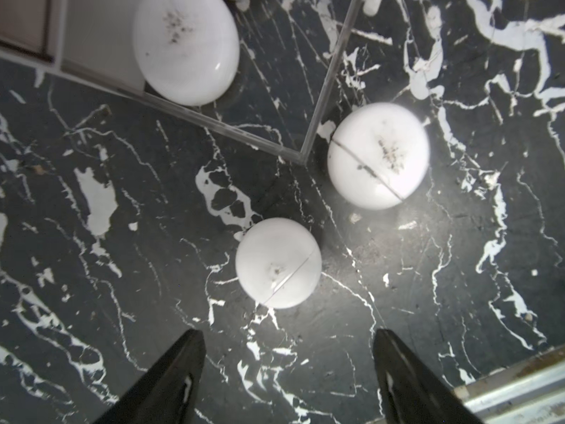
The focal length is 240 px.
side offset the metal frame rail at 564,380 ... right: 0.180m
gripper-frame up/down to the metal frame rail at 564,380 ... down: 0.076m
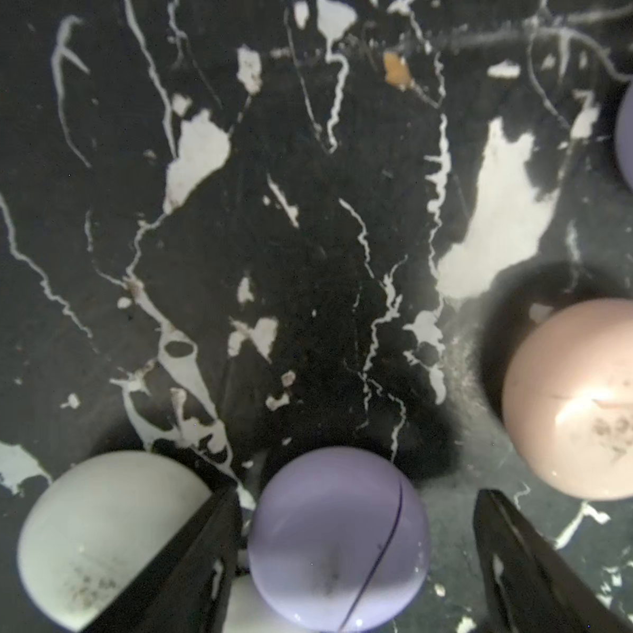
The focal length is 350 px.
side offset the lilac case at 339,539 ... left: 0.005m
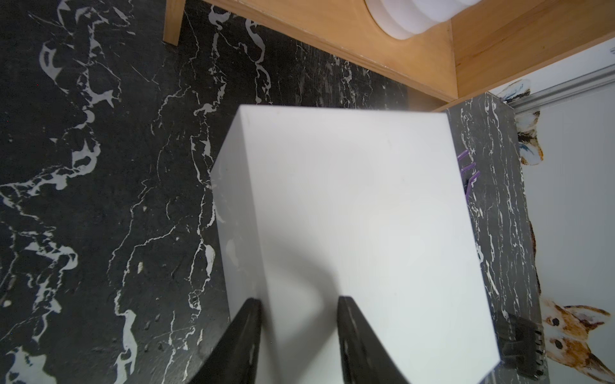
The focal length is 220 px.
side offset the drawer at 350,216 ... right: 0.025m
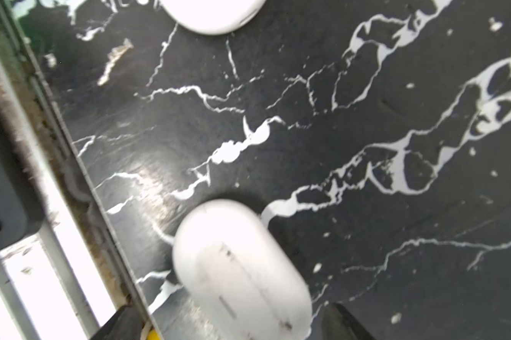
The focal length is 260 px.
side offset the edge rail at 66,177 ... left: 0.077m
